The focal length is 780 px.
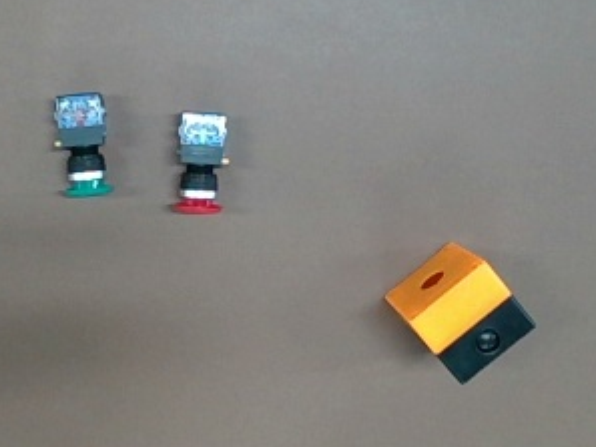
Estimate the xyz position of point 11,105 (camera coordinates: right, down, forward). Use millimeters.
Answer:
(-224, -93, 584)

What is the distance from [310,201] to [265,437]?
0.674ft

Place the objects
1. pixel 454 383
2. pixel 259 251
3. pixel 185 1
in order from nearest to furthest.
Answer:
pixel 185 1 → pixel 259 251 → pixel 454 383

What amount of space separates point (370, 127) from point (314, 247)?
107 mm

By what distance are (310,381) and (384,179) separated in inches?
7.08

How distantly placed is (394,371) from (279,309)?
0.366 feet

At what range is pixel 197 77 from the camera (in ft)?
1.973

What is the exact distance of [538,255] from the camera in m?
0.668

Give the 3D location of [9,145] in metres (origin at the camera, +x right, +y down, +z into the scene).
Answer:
(-0.227, -0.062, 0.589)

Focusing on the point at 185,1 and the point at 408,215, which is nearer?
the point at 185,1

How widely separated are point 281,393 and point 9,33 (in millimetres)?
367

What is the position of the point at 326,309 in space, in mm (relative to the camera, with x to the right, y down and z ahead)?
(22, 71, 651)

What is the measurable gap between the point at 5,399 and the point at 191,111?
0.934 feet

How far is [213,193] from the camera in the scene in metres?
0.593

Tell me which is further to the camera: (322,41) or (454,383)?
(454,383)

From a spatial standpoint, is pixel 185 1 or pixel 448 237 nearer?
pixel 185 1

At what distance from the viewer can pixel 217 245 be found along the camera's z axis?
0.628 m

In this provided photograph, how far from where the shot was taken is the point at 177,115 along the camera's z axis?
604mm

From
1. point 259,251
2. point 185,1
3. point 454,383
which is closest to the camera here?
point 185,1

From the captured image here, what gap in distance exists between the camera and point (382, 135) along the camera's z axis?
0.631 m

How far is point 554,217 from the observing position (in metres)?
0.664

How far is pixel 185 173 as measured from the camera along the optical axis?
0.593 meters

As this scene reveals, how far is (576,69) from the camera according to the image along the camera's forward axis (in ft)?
2.110
